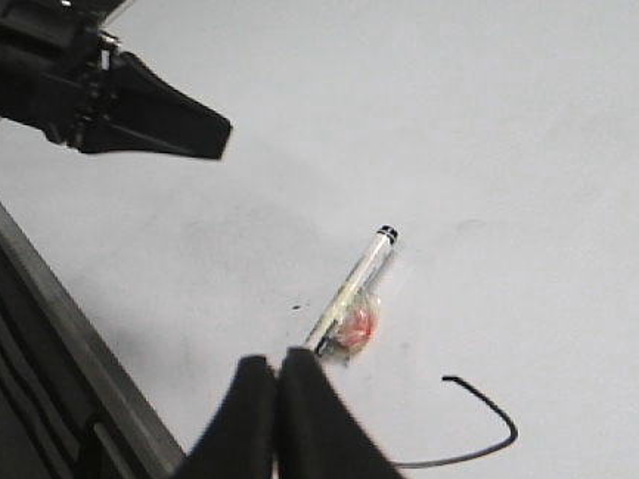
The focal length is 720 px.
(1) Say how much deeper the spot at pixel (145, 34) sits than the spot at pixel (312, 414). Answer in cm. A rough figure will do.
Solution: 79
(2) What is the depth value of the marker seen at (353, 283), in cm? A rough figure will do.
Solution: 50
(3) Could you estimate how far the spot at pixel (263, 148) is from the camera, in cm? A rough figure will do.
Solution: 65
